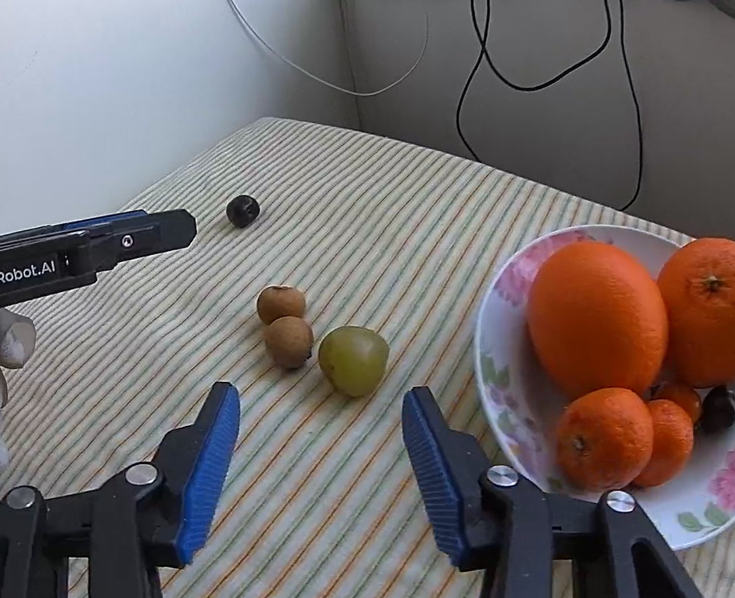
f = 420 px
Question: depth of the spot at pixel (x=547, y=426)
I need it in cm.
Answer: Roughly 16.2 cm from the viewpoint.

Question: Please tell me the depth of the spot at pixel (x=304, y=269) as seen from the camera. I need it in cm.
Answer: It's about 26.4 cm away.

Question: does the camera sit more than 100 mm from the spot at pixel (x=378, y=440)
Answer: yes

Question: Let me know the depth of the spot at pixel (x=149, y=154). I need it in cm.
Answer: Approximately 36.6 cm.

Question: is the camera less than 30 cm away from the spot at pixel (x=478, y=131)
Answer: no

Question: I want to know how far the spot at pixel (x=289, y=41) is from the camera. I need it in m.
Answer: 0.451 m from the camera.

